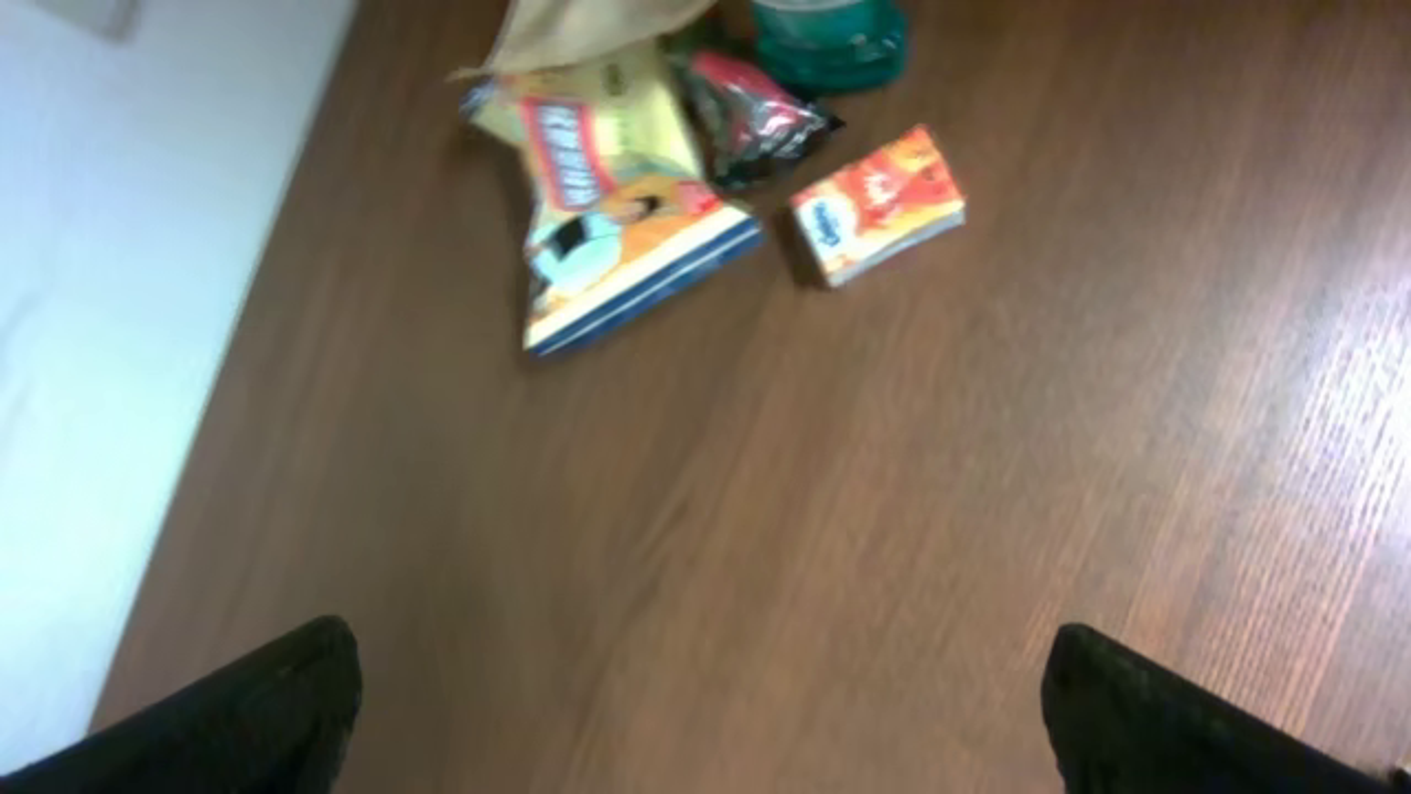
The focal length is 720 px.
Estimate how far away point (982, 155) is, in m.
0.370
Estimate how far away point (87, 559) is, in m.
0.537
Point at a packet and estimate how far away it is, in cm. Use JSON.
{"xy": [889, 201], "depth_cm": 35.8}
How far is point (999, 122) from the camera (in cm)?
36.9
